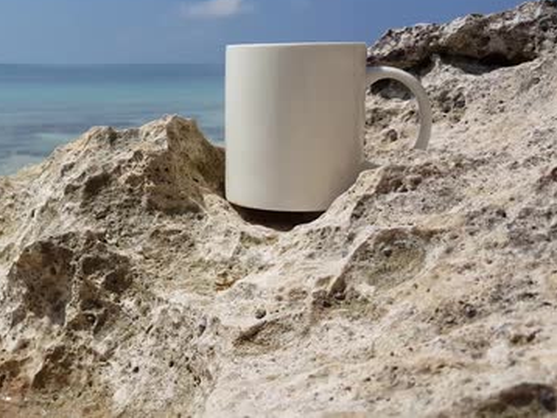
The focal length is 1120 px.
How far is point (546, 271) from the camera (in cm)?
50.0
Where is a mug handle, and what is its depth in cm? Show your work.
Pixel: (414, 90)
Edge pixels: (386, 67), (430, 140)
Span in pixels = √((430 − 386)² + (140 − 67)²) = 85 px
Actual span ≈ 5.2 cm
Distance = focal length × actual span ÷ span in pixels = 1120 × 5.2 ÷ 85 = 68.5 cm
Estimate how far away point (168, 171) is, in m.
0.678
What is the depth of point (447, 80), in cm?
79.2
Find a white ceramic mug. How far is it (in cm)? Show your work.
Pixel: (301, 121)
Edge pixels: (226, 190), (366, 62)
Span in pixels = √((366 − 226)² + (190 − 62)²) = 190 px
Actual span ≈ 11.1 cm
Distance = focal length × actual span ÷ span in pixels = 1120 × 11.1 ÷ 190 = 65.4 cm
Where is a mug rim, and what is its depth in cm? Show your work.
Pixel: (296, 45)
Edge pixels: (227, 45), (366, 44)
Span in pixels = √((366 − 227)² + (45 − 44)²) = 139 px
Actual span ≈ 8.0 cm
Distance = focal length × actual span ÷ span in pixels = 1120 × 8.0 ÷ 139 = 64.5 cm
